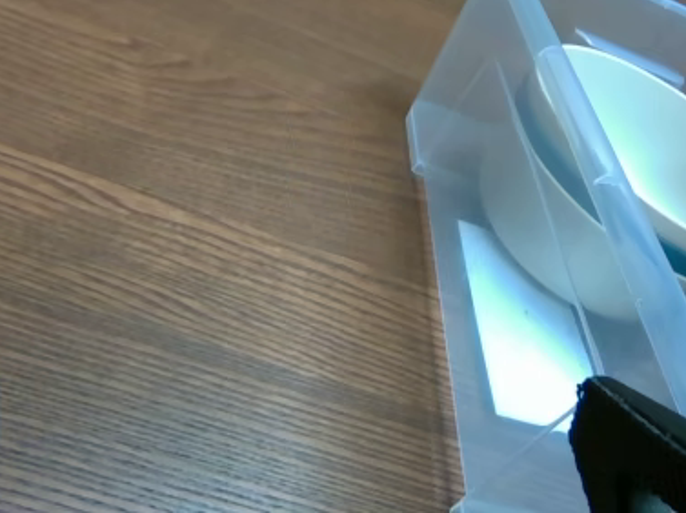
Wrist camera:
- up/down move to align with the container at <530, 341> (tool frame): 14.2 cm down
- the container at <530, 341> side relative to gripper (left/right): Right
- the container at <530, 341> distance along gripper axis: 17.9 cm
